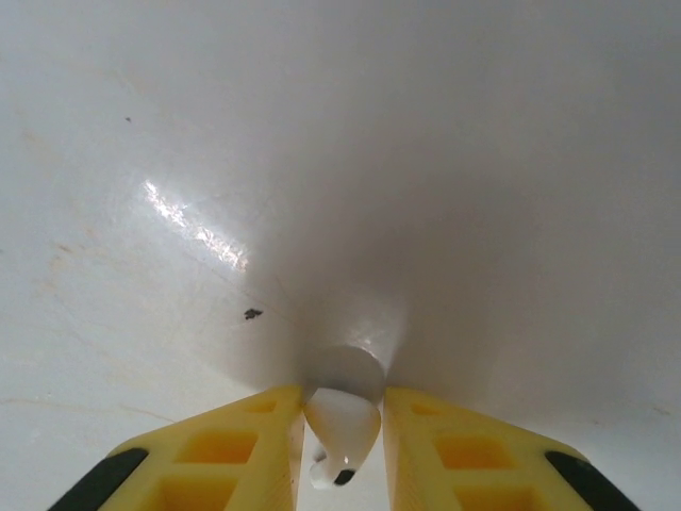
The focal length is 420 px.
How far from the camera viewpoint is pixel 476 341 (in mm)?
82

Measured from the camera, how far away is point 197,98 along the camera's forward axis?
6.8cm

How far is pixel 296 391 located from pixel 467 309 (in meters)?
0.038

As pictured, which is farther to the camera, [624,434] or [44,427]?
[44,427]

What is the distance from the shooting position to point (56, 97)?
2.77 inches

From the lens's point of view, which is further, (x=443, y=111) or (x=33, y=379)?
(x=33, y=379)

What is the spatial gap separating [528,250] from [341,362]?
0.141 feet

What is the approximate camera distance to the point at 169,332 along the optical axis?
90 millimetres

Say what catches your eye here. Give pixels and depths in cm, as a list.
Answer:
- white earbud (341,428): 8.3 cm
- worktop (426,160): 6.7 cm

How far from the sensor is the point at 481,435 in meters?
0.069

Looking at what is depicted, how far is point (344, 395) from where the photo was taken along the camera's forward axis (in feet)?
0.290

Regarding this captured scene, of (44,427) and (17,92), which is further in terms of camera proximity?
(44,427)

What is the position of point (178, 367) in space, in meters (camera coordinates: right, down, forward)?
(-0.036, 0.026, 0.095)

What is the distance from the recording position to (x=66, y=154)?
0.245 ft

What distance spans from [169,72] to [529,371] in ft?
0.279

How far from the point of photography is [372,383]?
0.090m

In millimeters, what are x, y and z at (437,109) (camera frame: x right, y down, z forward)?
(15, -22, 64)

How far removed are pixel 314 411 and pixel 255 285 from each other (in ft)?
0.095
